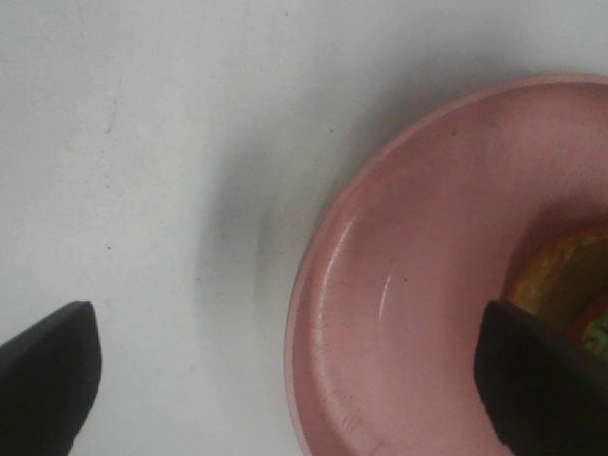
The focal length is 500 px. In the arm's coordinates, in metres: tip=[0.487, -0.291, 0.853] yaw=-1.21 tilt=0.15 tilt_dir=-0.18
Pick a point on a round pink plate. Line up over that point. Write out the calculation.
Round pink plate: at (417, 288)
Where the gripper would land: (264, 227)
Offset right in the picture ≈ 0.067 m
Offset up in the picture ≈ -0.026 m
Picture right, in the arm's axes = (cos(yaw), sin(yaw)) = (cos(-1.21), sin(-1.21)) = (0.353, -0.936)
Picture up, in the arm's axes = (-sin(yaw), cos(yaw)) = (0.936, 0.353)
Move = offset right × picture right + offset up × picture up = 0.067 × (0.353, -0.936) + (-0.026) × (0.936, 0.353) = (-0.001, -0.072) m
Goal = tip + move = (0.487, -0.291) + (-0.001, -0.072) = (0.486, -0.363) m
Distance to move = √((-0.001)² + (-0.072)²) = 0.072 m
Lined up before moving (within 0.02 m)? 0.072 ≥ 0.02, so no
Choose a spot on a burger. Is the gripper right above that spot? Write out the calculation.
Burger: at (567, 277)
Where the gripper would land: (264, 227)
Offset right in the picture ≈ 0.123 m
Offset up in the picture ≈ -0.015 m
Picture right, in the arm's axes = (cos(yaw), sin(yaw)) = (cos(-1.21), sin(-1.21)) = (0.353, -0.936)
Picture up, in the arm's axes = (-sin(yaw), cos(yaw)) = (0.936, 0.353)
Move = offset right × picture right + offset up × picture up = 0.123 × (0.353, -0.936) + (-0.015) × (0.936, 0.353) = (0.029, -0.120) m
Goal = tip + move = (0.487, -0.291) + (0.029, -0.120) = (0.516, -0.411) m
Distance to move = √(0.029² + (-0.120)²) = 0.123 m
Lined up (within 0.02 m)? 0.123 ≥ 0.02, so no
